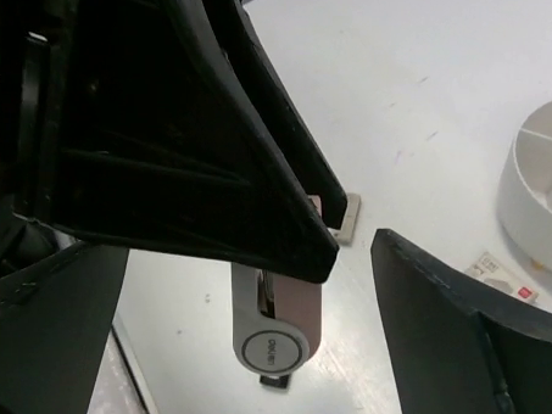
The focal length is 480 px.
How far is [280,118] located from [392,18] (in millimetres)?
580

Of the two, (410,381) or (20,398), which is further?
(410,381)

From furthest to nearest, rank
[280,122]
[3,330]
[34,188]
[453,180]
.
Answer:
[453,180], [280,122], [34,188], [3,330]

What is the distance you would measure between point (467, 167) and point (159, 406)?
1.234ft

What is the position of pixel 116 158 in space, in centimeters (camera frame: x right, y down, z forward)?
(-3.9, -1.2, 11.6)

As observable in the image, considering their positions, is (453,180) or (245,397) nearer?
(245,397)

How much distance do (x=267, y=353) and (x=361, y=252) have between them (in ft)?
1.066

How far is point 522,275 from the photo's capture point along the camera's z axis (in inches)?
16.91

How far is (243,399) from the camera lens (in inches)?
16.23

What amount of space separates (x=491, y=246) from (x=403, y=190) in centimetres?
9.9

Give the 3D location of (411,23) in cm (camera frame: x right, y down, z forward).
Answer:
(18.2, -24.7, 63.1)

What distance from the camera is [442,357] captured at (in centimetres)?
9.3

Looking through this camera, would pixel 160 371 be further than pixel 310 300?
Yes

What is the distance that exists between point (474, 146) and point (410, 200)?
0.320 ft

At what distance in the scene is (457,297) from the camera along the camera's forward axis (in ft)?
0.297

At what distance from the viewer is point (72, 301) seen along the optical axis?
0.363ft

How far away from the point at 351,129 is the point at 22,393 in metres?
0.495

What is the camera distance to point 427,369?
0.335 ft

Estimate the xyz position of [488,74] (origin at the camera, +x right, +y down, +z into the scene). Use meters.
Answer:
(0.251, -0.157, 0.560)

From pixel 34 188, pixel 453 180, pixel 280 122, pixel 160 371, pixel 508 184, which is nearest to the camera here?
pixel 34 188

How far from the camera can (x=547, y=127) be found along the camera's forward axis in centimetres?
40.8

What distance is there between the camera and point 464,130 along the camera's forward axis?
523 mm

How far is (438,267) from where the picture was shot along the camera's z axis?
0.358 ft
